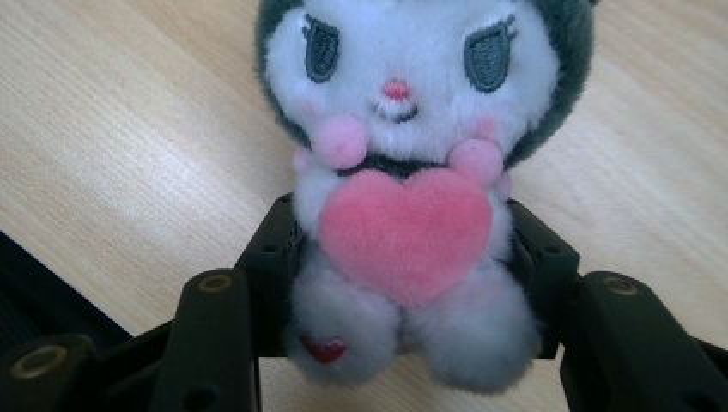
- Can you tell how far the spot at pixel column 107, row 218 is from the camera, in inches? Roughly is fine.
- 5 inches
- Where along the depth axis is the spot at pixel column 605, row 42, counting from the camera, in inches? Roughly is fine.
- 5 inches
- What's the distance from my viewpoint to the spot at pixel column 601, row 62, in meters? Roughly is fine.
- 0.13 meters
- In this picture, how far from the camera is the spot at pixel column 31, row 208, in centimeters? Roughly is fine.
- 13 centimeters
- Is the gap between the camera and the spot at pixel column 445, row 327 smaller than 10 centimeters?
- yes
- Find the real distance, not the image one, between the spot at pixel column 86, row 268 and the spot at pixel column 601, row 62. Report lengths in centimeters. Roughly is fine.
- 20 centimeters
